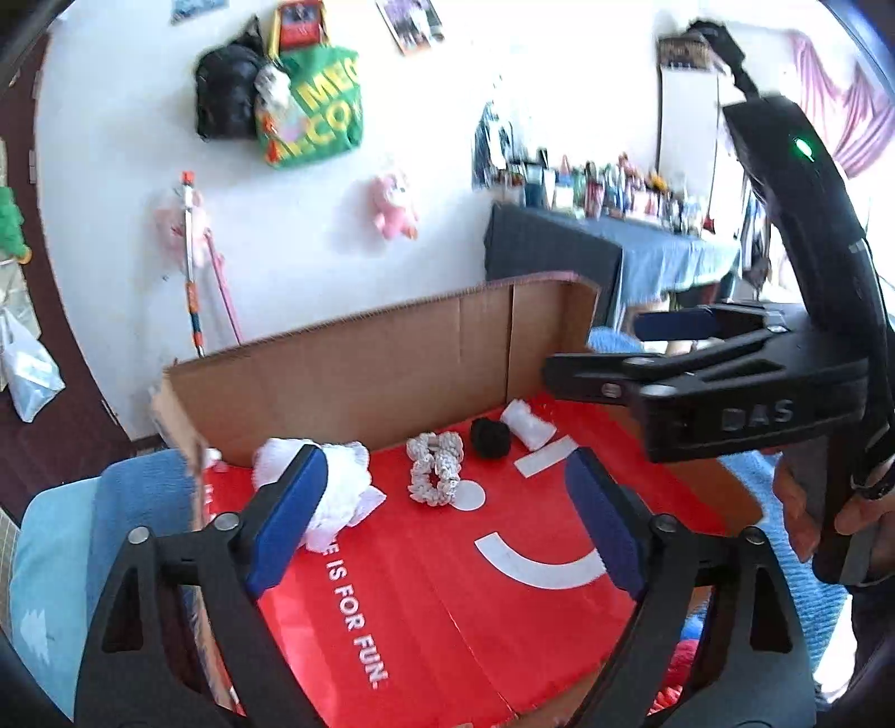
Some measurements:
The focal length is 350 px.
<question>How wide should I open the fingers to get around the black yarn ball seen at (489, 435)? No need to be exact. Reply in plain English.</question>
<answer>The true width of the black yarn ball seen at (489, 435) is 4 centimetres.</answer>
<question>Any idea how far the shallow brown cardboard box seen at (384, 377) is from the black yarn ball seen at (489, 435)? No need to be exact. Reply in plain English.</question>
<answer>Going straight from the shallow brown cardboard box seen at (384, 377) to the black yarn ball seen at (489, 435) covers 11 centimetres.</answer>
